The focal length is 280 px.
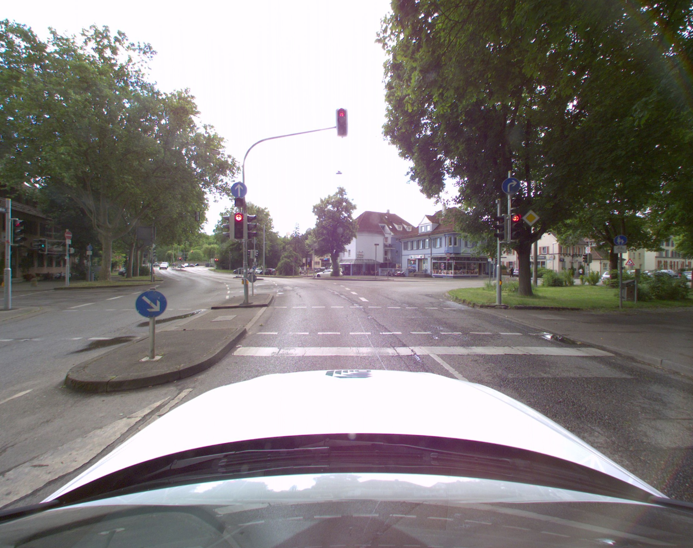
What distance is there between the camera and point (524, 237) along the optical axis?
1439cm

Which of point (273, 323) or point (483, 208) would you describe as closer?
point (273, 323)

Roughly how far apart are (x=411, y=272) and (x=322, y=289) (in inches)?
1439

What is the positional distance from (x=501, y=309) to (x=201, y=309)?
429 inches

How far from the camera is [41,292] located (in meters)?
17.9

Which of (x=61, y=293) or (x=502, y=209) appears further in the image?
(x=61, y=293)

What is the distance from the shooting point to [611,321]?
827 centimetres

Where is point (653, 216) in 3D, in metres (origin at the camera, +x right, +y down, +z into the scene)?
(23.15, -4.29, 21.03)

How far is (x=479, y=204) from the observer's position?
1422 cm

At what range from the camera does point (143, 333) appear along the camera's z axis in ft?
22.0

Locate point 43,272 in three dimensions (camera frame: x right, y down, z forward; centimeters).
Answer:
(-3207, -16, 2921)

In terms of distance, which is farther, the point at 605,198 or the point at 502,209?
the point at 502,209

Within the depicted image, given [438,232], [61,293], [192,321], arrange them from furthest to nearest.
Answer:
[438,232], [61,293], [192,321]

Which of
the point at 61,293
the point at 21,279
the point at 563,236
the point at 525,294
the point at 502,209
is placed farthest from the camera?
the point at 21,279

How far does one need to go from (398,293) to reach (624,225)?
2050 cm

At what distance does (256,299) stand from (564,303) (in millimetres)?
12754

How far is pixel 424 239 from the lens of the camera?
48.9 meters

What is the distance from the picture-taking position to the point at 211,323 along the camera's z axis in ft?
24.7

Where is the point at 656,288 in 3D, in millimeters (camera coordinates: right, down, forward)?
(15793, 692, 14329)

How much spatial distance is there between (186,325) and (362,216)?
56.6 m

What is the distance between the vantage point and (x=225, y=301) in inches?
468

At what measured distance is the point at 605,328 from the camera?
22.9 feet

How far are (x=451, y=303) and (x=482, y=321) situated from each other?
4.14 metres
